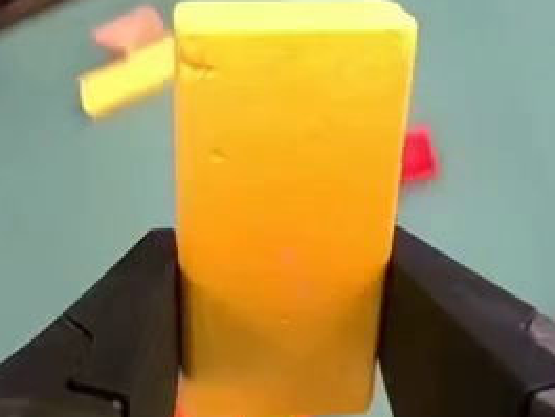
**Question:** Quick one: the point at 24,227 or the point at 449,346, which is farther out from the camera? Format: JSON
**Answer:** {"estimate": "point at 24,227"}

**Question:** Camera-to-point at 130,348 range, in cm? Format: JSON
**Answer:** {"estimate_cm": 6.9}

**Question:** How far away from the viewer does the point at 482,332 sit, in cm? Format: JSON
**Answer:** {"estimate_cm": 7.4}

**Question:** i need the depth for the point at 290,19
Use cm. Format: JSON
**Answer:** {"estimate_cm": 7.9}

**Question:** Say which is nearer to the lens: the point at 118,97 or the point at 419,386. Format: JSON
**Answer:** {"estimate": "point at 419,386"}

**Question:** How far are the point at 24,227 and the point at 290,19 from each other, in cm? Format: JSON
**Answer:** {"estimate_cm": 50.1}

